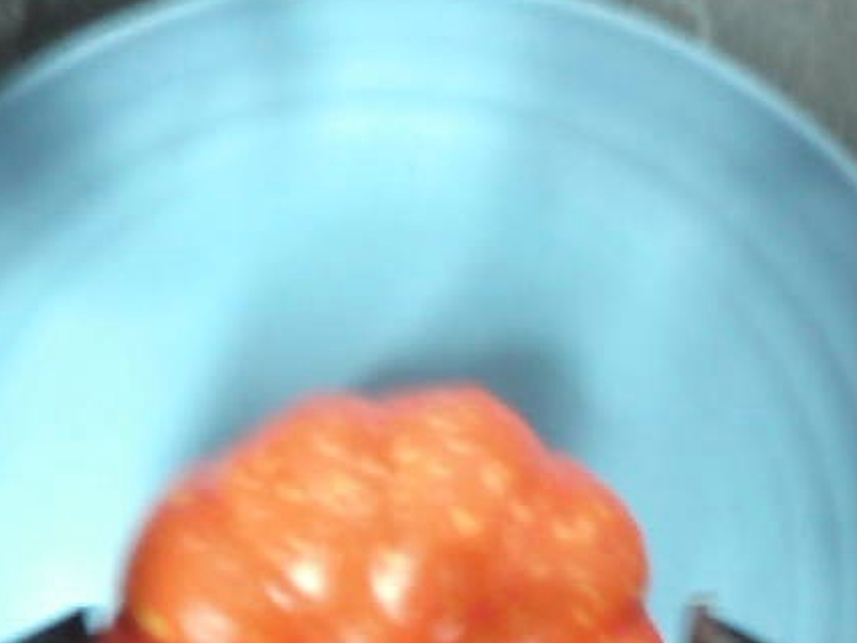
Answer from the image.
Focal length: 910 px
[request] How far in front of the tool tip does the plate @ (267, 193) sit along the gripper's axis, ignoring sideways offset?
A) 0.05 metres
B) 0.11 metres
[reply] A)
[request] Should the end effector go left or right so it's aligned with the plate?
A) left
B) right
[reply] A)
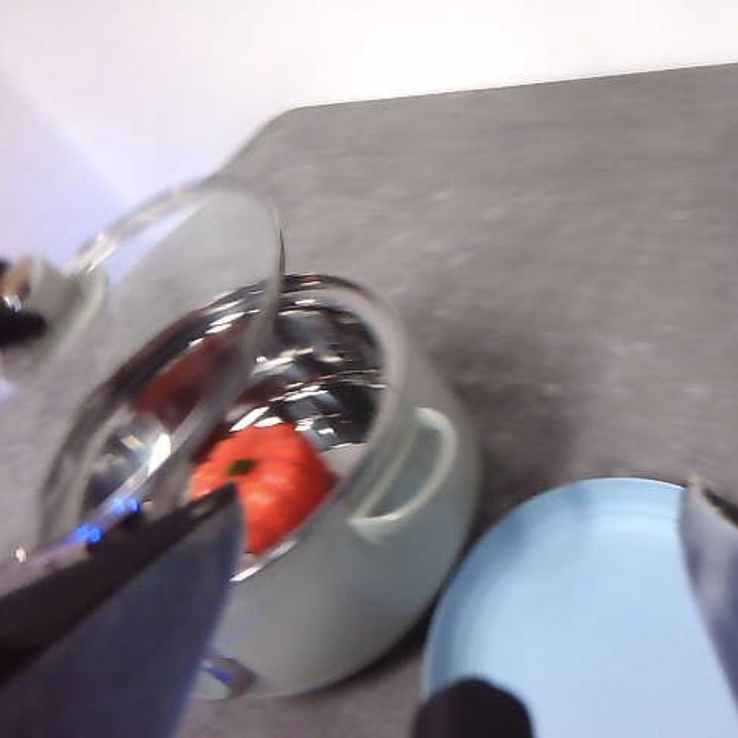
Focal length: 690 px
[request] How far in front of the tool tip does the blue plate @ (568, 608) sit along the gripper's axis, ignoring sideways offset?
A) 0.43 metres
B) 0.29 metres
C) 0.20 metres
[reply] C)
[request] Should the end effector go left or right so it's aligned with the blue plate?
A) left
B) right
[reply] B)
